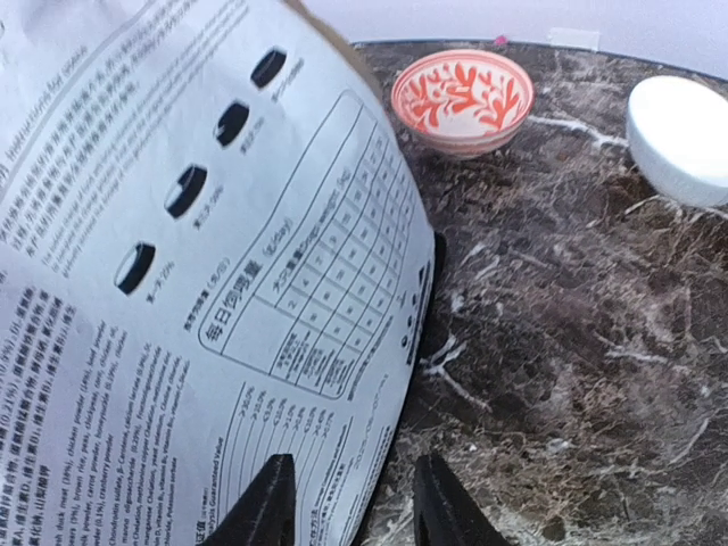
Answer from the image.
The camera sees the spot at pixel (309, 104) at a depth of 5.4 in.
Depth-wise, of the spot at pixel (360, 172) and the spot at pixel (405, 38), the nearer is the spot at pixel (360, 172).
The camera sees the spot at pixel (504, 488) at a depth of 8.0 in.
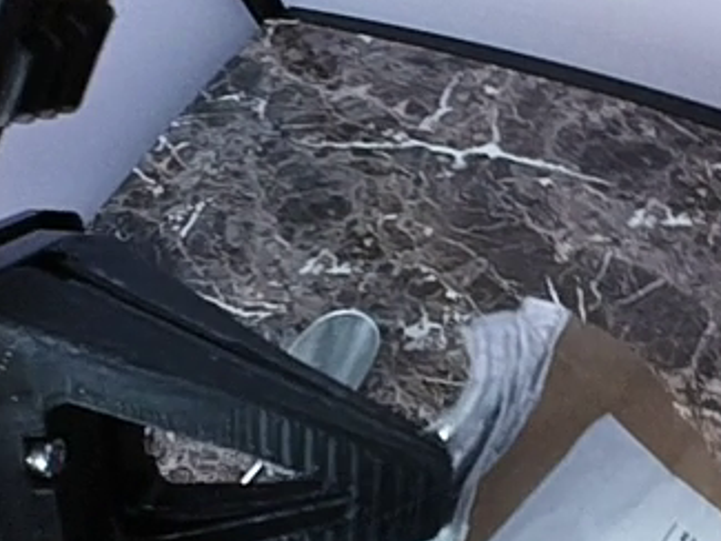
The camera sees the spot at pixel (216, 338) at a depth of 4.8 in.
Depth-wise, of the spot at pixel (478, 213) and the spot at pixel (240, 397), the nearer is the spot at pixel (240, 397).
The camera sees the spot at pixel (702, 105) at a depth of 21.1 in.
